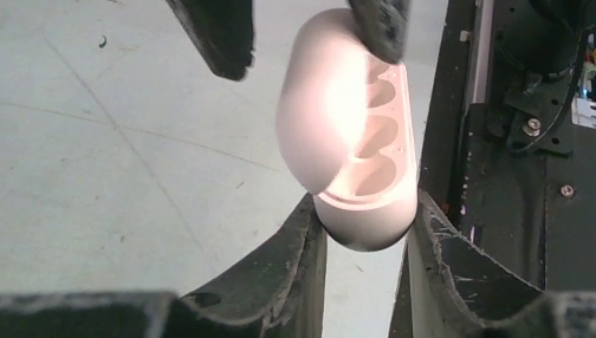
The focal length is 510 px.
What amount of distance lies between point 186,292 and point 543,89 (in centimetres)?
30.2

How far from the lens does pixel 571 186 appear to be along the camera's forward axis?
0.348m

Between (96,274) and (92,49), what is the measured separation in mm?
176

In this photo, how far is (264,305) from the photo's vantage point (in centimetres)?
7.3

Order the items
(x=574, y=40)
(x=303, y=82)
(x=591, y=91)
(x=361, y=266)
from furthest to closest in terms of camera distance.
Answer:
(x=591, y=91) > (x=574, y=40) > (x=361, y=266) > (x=303, y=82)

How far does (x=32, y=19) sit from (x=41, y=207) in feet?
0.536

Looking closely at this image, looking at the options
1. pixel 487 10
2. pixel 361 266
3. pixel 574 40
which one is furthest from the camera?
pixel 487 10

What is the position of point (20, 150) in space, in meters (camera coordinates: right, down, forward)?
(-0.173, -0.013, 0.353)

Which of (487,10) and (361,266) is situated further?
(487,10)

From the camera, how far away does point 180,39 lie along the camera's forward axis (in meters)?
0.409

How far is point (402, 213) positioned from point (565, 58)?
332 millimetres

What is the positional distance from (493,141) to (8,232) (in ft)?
1.050

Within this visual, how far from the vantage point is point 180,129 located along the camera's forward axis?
367 millimetres

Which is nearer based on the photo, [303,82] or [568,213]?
[303,82]

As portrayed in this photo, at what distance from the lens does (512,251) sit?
324 millimetres

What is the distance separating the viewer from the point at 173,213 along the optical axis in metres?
0.334

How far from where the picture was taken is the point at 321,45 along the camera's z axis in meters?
0.118

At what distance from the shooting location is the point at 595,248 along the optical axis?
1.066ft

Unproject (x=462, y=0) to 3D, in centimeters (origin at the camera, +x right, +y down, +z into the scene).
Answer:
(15.9, -16.3, 46.4)

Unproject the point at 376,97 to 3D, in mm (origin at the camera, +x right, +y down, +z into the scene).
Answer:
(20, -18, 123)

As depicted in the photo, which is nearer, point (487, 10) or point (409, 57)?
point (409, 57)

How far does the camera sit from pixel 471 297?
2.88 inches

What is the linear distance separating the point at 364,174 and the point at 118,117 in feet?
0.960
